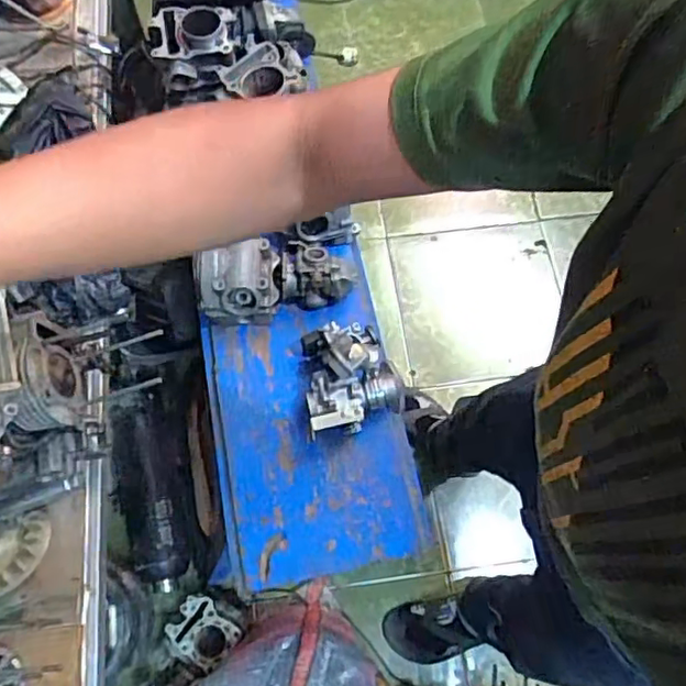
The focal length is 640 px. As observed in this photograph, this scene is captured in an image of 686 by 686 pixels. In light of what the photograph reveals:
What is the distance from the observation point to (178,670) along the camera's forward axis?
1174 millimetres

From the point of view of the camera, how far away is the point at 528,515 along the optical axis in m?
0.658

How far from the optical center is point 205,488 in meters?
1.242

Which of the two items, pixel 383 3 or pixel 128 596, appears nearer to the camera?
pixel 128 596

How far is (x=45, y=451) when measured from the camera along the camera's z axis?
80.2 centimetres

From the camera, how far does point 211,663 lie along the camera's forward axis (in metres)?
1.155

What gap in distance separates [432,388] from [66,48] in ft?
3.199

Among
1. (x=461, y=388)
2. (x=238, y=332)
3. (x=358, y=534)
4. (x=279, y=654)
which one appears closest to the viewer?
(x=358, y=534)

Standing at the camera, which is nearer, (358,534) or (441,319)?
(358,534)

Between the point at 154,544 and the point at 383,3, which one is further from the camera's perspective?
the point at 383,3

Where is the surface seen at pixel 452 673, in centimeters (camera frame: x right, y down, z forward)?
(24.3, 73.5, 143.5)

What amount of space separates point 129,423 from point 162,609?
0.359m

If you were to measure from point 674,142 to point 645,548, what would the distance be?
7.32 inches

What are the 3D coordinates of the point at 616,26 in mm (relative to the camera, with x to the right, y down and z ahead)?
(111, -129, 263)

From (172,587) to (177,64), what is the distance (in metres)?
0.926

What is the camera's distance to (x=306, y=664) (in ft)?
3.605

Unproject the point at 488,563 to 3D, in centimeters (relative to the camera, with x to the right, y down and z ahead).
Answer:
(30.2, 45.7, 133.8)

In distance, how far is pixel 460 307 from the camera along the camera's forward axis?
59.05 inches

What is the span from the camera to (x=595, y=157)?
0.308 metres

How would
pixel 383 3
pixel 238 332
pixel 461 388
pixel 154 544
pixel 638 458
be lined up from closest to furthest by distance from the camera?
pixel 638 458 < pixel 238 332 < pixel 154 544 < pixel 461 388 < pixel 383 3

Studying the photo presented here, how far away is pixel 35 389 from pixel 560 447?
0.564 m

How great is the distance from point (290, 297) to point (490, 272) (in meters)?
0.663

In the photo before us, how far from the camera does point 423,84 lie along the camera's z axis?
1.041 ft
